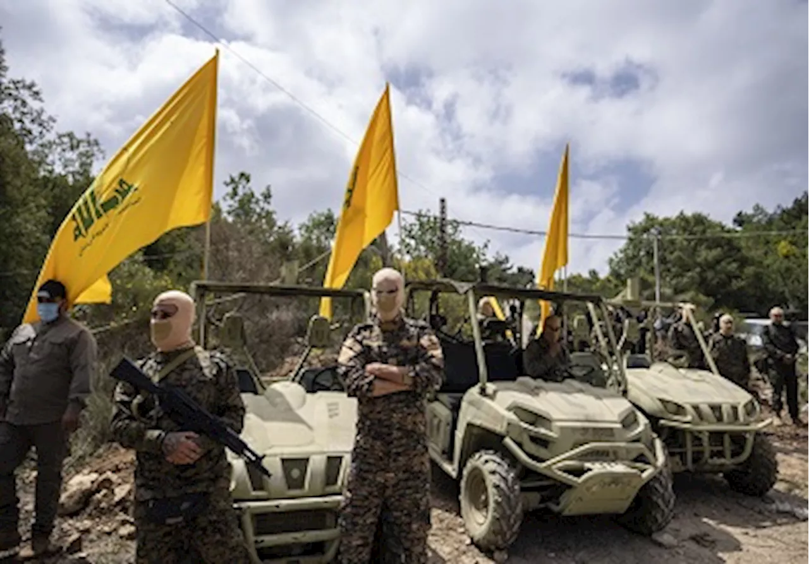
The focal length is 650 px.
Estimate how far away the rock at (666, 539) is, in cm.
463.3
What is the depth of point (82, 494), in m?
4.766
